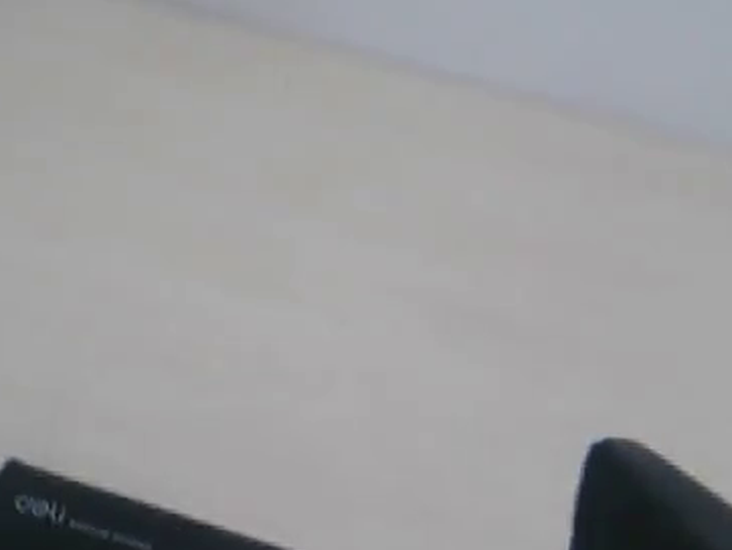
Find the depth of the surface at <431, 364>. Reply in plain English. I'd say 40.2 cm.
Estimate the camera's range to the surface at <678, 27>. Reply in plain English. Close to 45.1 cm.
Looking at this photo, would you say the surface at <696, 393> is nearer to the camera than the surface at <203, 524>? no
Which one's nearer, the surface at <415, 104> or the surface at <652, 387>? Reply in plain English. The surface at <652, 387> is nearer.
Checking: how far is the surface at <389, 118> from my camera right now? Reply in plain English. Estimated at 48.0 cm.
